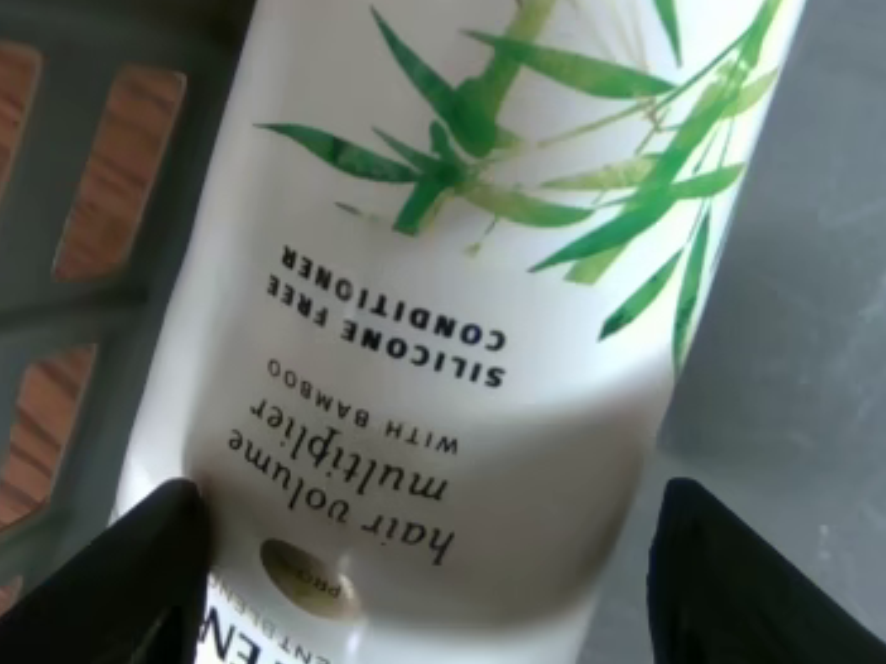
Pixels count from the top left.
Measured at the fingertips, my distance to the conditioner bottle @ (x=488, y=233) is 0.04 m.
